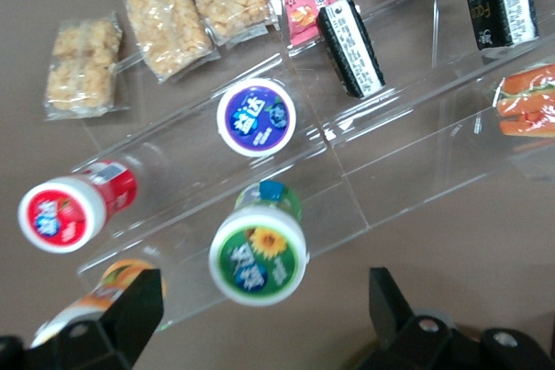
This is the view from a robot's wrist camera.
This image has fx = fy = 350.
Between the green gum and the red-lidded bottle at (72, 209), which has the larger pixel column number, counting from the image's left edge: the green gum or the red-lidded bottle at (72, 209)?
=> the green gum
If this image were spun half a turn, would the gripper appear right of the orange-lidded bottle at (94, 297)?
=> no
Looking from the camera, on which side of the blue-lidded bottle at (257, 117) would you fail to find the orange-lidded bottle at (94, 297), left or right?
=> right
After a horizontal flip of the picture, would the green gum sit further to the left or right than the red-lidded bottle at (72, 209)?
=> left
